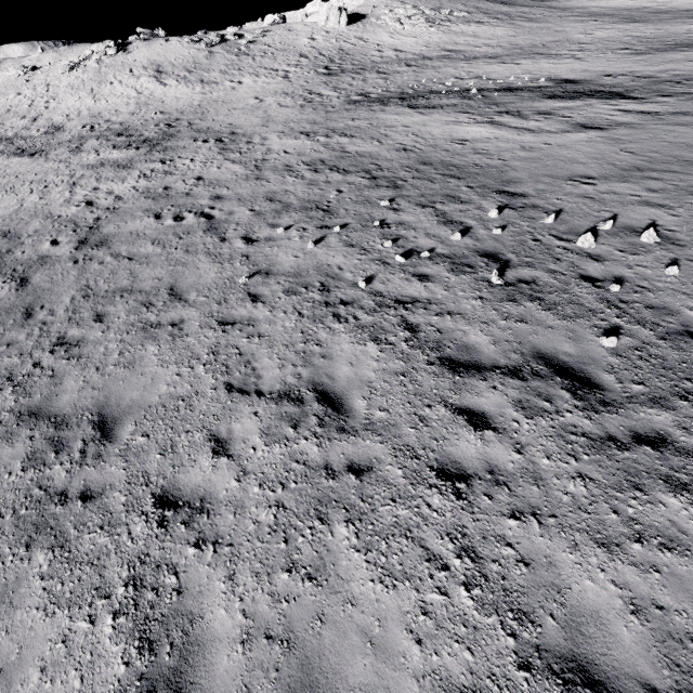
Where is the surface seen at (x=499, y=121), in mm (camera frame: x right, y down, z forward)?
(7925, -11621, 17922)

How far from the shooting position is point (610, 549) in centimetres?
400

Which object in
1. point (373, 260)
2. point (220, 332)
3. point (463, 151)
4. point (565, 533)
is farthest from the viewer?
point (463, 151)

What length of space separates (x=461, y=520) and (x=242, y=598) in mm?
2817

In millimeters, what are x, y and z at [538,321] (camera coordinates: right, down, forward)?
(3833, -507, 6910)

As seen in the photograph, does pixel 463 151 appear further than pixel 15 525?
Yes

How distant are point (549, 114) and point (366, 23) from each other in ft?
139

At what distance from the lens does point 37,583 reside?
14.6 ft

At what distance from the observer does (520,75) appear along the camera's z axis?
26.8 meters

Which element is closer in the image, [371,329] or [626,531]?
[626,531]

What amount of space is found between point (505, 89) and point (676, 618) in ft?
96.9

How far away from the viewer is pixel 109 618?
4082 millimetres

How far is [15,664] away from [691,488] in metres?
8.24

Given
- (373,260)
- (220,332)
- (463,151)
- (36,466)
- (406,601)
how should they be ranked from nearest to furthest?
(406,601), (36,466), (220,332), (373,260), (463,151)

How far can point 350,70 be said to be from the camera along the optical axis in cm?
3472

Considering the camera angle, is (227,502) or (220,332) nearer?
(227,502)

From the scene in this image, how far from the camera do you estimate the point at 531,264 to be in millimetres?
8352

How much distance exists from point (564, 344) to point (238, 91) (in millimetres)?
38388

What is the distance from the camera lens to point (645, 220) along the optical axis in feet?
30.4

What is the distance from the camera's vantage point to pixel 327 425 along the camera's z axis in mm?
5695

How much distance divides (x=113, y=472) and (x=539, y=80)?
33.0 meters

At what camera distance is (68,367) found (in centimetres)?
756

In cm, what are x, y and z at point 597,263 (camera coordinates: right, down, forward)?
(585, -193, 809)
